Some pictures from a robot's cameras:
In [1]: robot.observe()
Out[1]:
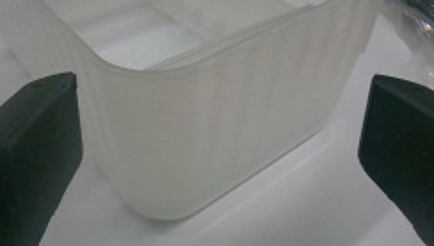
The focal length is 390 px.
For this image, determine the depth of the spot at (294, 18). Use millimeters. About 133 millimeters.
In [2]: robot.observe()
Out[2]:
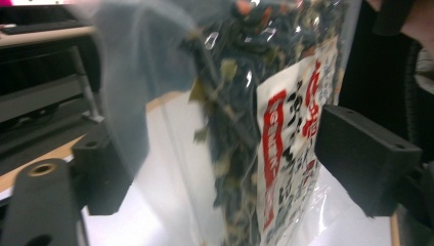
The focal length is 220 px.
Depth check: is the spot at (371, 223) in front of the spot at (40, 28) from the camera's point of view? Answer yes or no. Yes.
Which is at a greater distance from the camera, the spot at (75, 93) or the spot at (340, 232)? The spot at (75, 93).
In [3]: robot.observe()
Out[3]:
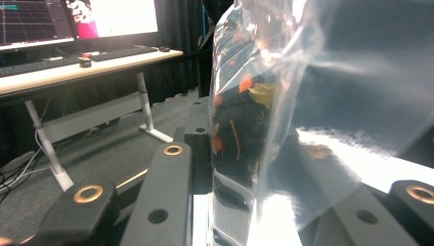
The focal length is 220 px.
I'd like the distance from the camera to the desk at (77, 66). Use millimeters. About 1239 millimeters.
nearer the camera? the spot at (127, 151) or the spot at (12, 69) The spot at (12, 69).
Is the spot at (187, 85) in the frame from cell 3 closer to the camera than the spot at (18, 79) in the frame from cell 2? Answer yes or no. No.
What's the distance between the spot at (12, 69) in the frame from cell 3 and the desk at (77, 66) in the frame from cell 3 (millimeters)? About 286 millimeters.
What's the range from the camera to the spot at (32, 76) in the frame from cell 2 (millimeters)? About 1680 millimeters.
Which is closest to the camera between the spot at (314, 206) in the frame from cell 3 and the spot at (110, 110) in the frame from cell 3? The spot at (314, 206) in the frame from cell 3.
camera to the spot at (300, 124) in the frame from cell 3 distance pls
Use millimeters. About 61 millimeters.
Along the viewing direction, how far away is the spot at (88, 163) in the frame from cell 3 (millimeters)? About 1664 millimeters.
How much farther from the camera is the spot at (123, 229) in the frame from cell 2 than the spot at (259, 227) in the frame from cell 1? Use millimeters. 110 millimeters.
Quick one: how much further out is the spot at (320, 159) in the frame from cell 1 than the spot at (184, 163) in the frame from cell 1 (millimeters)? About 63 millimeters.
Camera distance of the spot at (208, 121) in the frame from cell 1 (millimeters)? About 138 millimeters.
